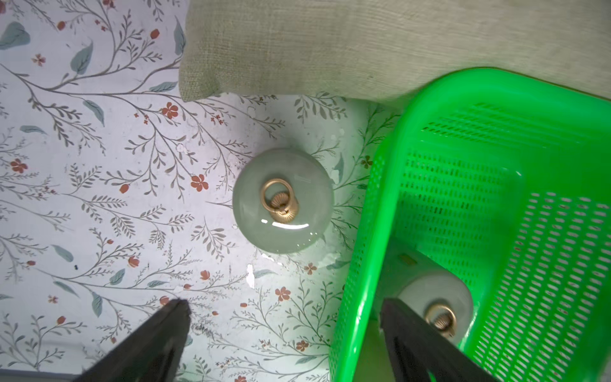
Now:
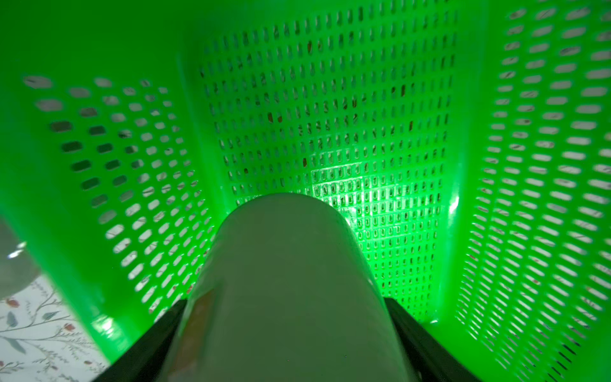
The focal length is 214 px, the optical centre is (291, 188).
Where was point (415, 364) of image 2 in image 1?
on the gripper
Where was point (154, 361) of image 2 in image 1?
on the gripper
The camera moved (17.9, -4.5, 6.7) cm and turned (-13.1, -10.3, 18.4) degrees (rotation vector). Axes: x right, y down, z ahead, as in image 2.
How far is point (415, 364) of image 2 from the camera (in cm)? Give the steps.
In image 1: it moves with the camera, so can't triangulate
Depth: about 6.6 cm
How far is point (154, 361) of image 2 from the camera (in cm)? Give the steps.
In image 1: it moves with the camera, so can't triangulate
Depth: about 6.4 cm
